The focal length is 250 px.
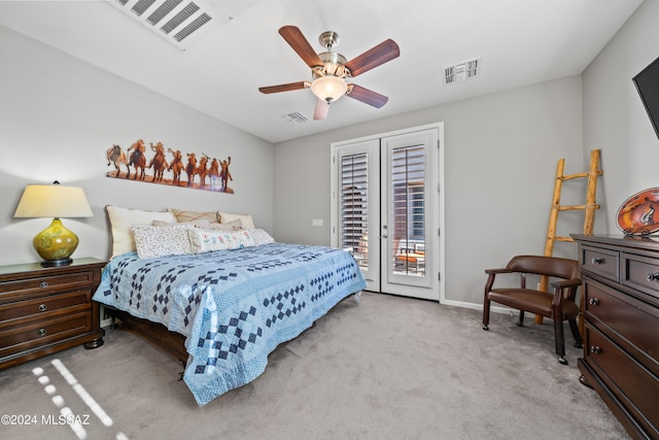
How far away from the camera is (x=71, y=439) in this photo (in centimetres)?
125

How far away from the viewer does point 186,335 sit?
155cm

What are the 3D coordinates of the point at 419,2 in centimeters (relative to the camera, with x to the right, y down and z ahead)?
(66, -159, 180)

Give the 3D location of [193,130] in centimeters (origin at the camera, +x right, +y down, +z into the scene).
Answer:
(-194, -128, 351)

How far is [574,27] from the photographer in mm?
2023

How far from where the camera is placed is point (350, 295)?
307 cm

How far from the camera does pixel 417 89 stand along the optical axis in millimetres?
2984

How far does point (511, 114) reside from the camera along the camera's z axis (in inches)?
116

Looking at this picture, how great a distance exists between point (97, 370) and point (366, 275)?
3097mm

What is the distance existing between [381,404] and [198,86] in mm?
3587

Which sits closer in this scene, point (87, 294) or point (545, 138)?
point (87, 294)

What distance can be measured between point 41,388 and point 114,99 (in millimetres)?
2741

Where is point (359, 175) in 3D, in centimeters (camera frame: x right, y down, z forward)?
(49, -71, 396)

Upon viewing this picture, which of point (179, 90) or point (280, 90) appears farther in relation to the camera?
point (179, 90)

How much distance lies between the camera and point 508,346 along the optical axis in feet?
7.06

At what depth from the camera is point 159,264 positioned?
2.09 metres

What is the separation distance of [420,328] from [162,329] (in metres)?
2.34

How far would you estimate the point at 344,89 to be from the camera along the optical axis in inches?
82.7

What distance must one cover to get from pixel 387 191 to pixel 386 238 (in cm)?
71

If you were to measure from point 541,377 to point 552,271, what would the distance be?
1.18m
